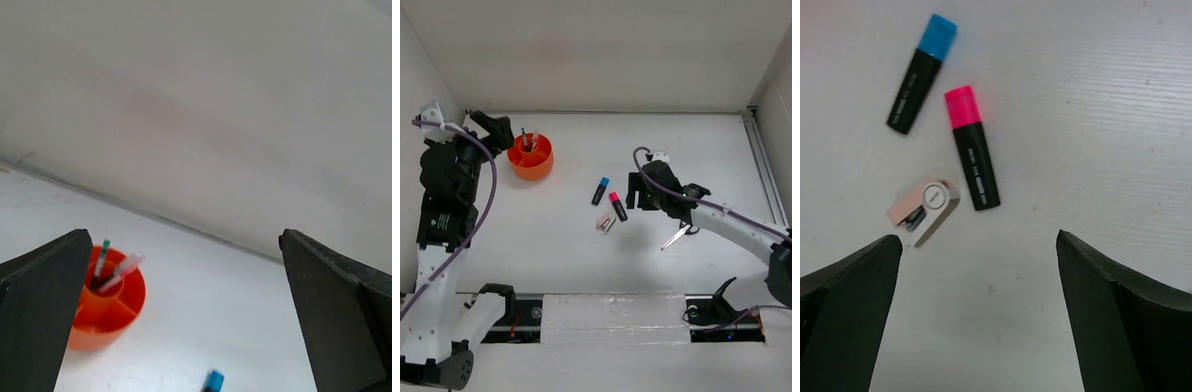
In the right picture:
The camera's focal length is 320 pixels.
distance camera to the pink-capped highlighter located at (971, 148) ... 27.1 centimetres.
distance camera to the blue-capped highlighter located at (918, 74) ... 28.0 centimetres.
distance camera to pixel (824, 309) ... 8.0 centimetres.
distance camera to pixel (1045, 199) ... 27.4 centimetres.
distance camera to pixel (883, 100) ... 30.5 centimetres.
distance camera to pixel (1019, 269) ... 28.3 centimetres.
